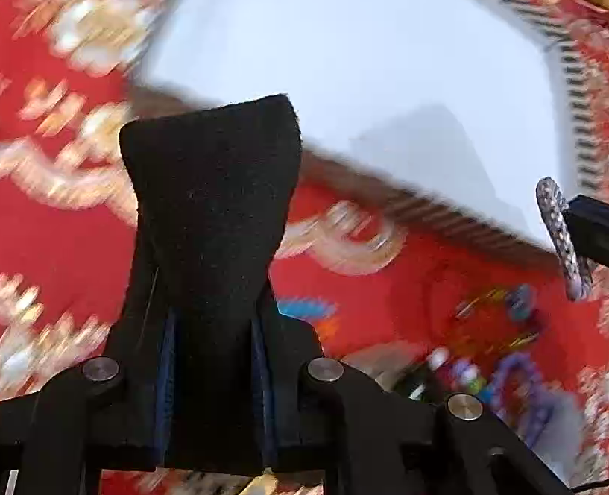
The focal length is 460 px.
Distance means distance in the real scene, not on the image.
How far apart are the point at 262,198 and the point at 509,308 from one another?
0.784 ft

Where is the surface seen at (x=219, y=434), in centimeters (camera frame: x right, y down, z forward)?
(-1.7, 4.2, 9.6)

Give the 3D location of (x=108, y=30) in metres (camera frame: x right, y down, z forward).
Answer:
(-0.106, -0.120, 0.217)

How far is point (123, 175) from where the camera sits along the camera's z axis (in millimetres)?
207

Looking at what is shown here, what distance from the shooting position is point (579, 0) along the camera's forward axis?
0.458m

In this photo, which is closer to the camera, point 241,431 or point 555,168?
point 241,431

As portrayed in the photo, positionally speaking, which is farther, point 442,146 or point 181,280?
point 442,146

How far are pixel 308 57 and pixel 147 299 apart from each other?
8.36 inches

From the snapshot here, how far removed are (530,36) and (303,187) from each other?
29.8cm

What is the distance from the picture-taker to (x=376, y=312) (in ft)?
0.810

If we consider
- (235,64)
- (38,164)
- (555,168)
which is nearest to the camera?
(38,164)

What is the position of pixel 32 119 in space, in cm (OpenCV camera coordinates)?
(-13.3, -6.1, 19.1)

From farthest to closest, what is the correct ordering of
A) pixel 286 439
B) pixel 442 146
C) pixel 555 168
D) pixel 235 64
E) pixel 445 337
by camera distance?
pixel 555 168 → pixel 442 146 → pixel 445 337 → pixel 235 64 → pixel 286 439

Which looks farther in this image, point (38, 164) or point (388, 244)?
point (388, 244)

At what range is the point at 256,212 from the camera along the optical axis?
0.347 feet

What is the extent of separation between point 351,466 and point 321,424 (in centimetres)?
1.4

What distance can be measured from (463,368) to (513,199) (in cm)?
12.7

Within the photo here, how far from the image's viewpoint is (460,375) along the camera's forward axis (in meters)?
0.254

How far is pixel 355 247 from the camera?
0.249 m

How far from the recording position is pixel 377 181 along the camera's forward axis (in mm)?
226

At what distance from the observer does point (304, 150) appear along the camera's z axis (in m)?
0.210

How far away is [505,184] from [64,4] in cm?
30.9

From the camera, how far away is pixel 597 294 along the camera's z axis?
0.339 meters
